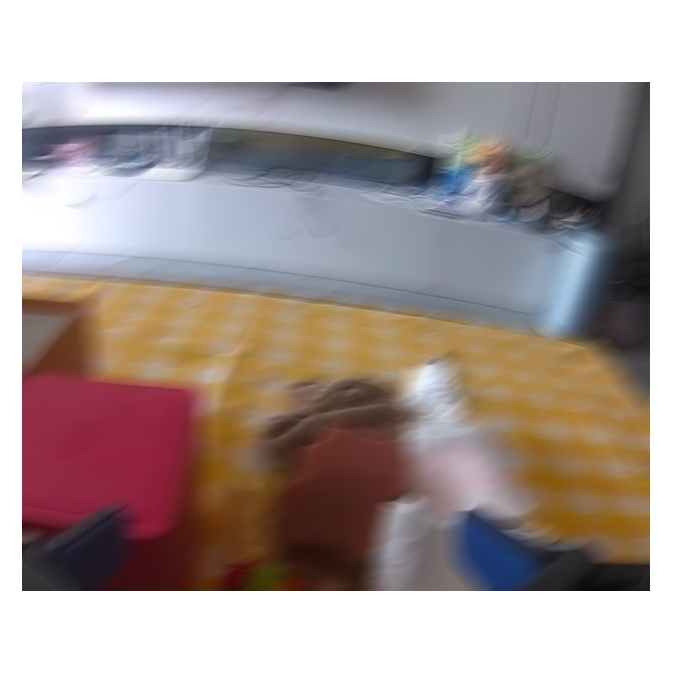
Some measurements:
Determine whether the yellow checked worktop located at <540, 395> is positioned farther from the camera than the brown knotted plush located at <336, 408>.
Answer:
Yep
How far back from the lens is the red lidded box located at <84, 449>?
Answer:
Close to 0.24m.
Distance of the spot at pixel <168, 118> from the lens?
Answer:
Close to 1.84m.
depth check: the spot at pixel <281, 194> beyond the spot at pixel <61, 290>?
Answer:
Yep
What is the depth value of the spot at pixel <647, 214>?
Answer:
Depth: 1.97m.
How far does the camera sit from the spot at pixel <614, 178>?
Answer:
Around 1.91m.
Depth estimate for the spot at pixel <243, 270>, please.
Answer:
I'd estimate 1.81m.
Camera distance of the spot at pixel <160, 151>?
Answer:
1.86m from the camera.
